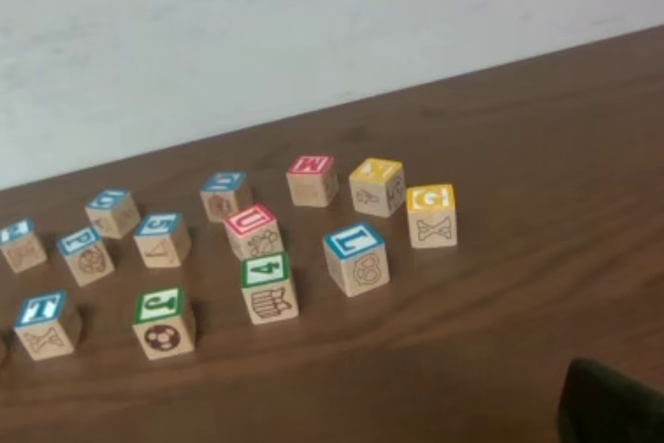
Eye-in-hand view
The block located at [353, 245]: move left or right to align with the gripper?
Left.
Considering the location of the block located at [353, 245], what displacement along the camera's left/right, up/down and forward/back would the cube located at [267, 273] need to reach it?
Right: 5.3 centimeters, up: 1.7 centimeters, forward: 0.2 centimeters.
